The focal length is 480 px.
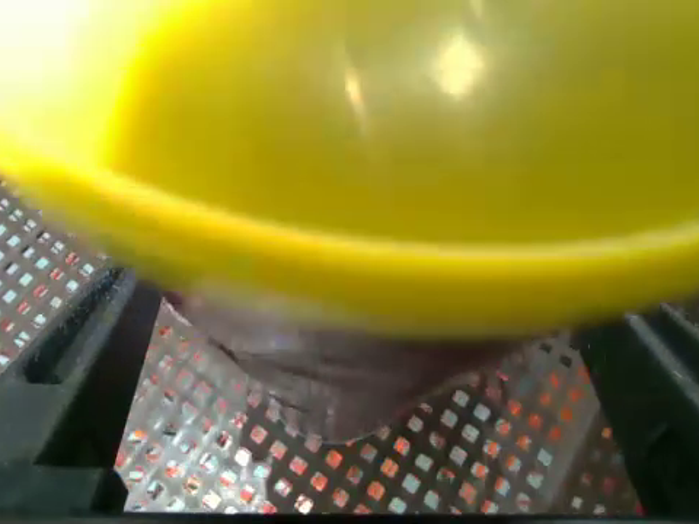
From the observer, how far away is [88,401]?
0.254 ft

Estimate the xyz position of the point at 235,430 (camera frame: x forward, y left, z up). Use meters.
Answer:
(0.231, 0.056, -0.082)

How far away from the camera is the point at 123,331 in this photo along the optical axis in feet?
0.300

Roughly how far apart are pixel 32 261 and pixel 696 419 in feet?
0.942

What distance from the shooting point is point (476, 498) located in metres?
0.218

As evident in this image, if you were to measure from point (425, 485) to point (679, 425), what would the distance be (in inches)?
6.31

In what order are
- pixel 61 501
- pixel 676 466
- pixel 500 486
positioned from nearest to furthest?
pixel 61 501
pixel 676 466
pixel 500 486

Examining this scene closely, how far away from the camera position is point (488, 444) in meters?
0.222

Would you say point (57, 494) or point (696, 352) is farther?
point (696, 352)

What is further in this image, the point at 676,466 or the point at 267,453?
the point at 267,453

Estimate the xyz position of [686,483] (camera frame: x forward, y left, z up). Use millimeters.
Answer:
(80, -54, -36)

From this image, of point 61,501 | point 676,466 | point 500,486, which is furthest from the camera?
point 500,486

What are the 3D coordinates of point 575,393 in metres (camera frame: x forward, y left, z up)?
(0.227, -0.104, -0.061)

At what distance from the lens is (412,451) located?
22.5 cm

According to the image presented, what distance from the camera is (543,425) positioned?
22.4cm

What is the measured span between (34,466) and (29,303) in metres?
0.225

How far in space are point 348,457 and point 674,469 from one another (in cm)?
16.3

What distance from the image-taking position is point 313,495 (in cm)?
22.2

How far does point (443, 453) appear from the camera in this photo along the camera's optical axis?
224mm

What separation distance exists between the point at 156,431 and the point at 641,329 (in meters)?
0.215

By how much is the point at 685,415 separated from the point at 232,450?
0.197 metres

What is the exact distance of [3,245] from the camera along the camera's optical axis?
25.6 cm

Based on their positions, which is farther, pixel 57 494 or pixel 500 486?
pixel 500 486
